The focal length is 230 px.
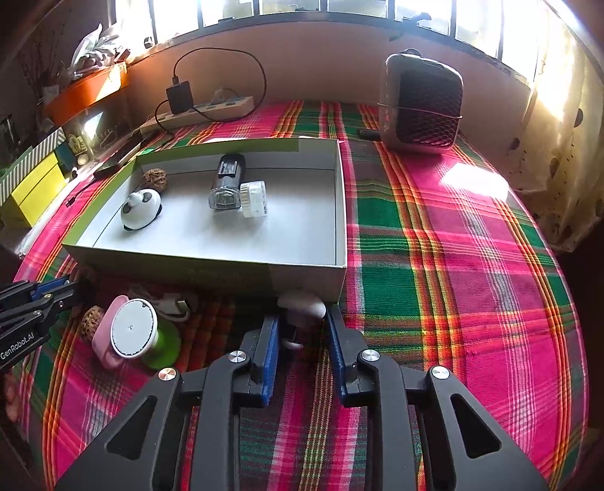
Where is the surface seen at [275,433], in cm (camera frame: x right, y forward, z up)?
(-1.2, 8.8, -8.8)

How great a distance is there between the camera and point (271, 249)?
160 mm

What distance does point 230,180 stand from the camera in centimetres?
18.0

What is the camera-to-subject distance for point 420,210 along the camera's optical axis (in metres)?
0.186

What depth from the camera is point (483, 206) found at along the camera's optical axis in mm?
195

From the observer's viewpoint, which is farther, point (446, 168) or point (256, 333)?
point (446, 168)

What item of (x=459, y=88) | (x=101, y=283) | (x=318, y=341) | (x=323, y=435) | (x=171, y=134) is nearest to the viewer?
(x=323, y=435)

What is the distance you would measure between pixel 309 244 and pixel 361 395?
0.111 metres

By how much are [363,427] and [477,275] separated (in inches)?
5.37

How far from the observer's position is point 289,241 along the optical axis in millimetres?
164

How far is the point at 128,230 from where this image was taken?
178 millimetres

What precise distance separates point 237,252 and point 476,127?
1.970 feet

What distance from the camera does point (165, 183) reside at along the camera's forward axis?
0.674ft

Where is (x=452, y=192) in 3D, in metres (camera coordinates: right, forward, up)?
(0.165, 0.207, 0.066)

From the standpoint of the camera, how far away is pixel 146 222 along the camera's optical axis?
17.8 centimetres

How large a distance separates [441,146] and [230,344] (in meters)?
0.318

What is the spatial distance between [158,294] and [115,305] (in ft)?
0.107

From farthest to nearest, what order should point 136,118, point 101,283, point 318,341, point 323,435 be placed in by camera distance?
point 136,118
point 101,283
point 318,341
point 323,435

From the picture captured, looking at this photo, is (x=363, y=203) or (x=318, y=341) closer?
(x=318, y=341)

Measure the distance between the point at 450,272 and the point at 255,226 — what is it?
0.493 feet

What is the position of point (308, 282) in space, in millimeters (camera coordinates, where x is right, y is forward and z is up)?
(4, 116, -15)

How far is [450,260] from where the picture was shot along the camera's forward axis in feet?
0.493
